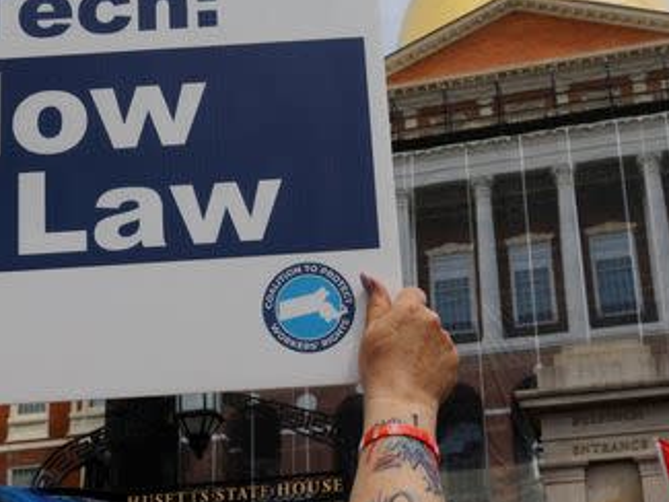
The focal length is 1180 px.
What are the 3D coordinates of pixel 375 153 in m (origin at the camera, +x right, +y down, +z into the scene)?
(0.07, -0.16, 1.98)

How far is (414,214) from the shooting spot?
3193 cm

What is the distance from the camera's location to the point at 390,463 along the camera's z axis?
1448 mm

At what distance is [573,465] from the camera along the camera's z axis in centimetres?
1139

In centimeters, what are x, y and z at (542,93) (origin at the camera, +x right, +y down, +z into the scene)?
(690, -520, 3937)

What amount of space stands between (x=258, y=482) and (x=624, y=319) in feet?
51.0

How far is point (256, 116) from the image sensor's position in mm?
2033

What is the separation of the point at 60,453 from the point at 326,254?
1889cm

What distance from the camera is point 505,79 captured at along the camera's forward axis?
42531 mm

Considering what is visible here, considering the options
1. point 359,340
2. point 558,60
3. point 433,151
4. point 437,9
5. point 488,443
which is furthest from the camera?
point 437,9

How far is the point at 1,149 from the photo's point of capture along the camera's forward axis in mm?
2029

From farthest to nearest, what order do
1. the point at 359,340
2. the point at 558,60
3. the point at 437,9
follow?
the point at 437,9 → the point at 558,60 → the point at 359,340

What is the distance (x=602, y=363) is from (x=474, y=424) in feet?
69.6

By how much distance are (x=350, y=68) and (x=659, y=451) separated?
9861 mm

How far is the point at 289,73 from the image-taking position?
206 centimetres

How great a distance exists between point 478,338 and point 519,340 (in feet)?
3.45

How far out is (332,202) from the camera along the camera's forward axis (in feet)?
6.42

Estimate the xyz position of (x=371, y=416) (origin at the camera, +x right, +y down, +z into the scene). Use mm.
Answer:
(49, 219, 1556)

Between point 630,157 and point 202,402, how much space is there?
17958 mm

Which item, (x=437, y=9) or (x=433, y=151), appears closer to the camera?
(x=433, y=151)

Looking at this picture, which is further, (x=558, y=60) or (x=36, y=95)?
(x=558, y=60)

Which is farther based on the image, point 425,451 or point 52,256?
point 52,256

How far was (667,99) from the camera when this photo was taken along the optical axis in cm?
3110
